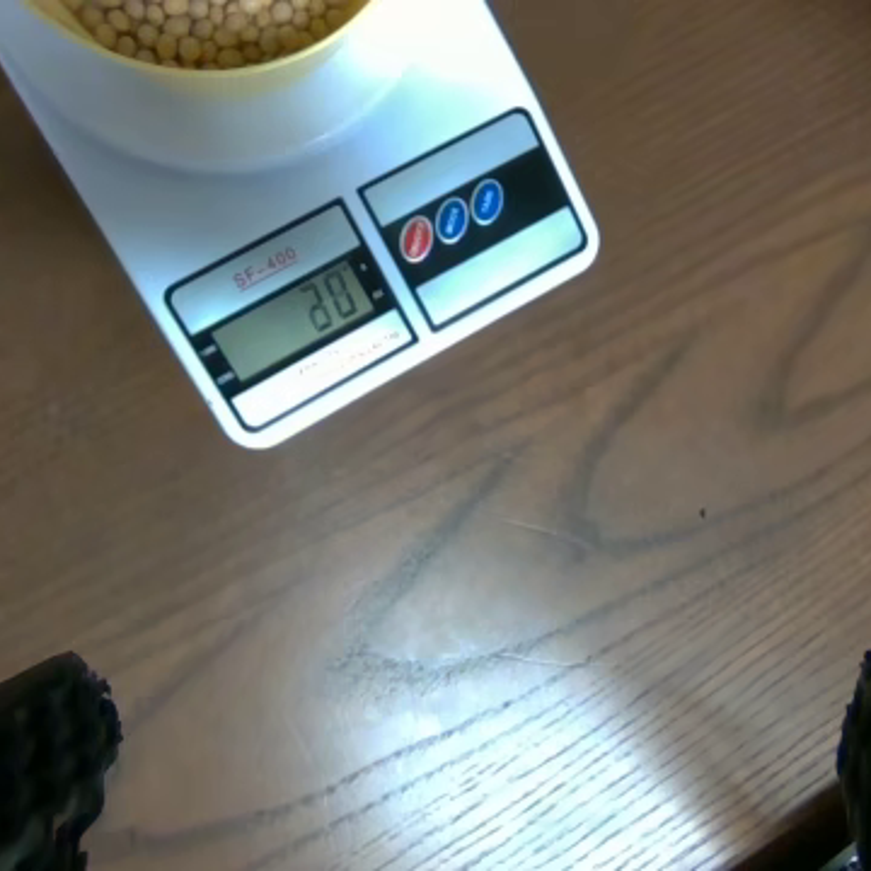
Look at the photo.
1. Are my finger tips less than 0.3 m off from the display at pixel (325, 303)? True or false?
True.
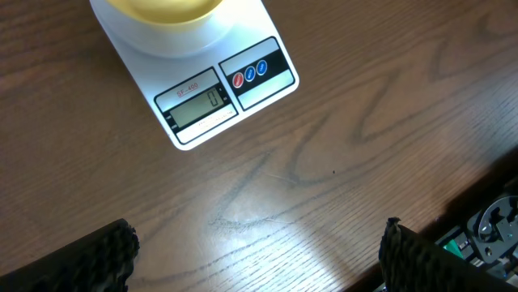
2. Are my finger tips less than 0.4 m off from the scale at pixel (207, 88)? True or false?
True.
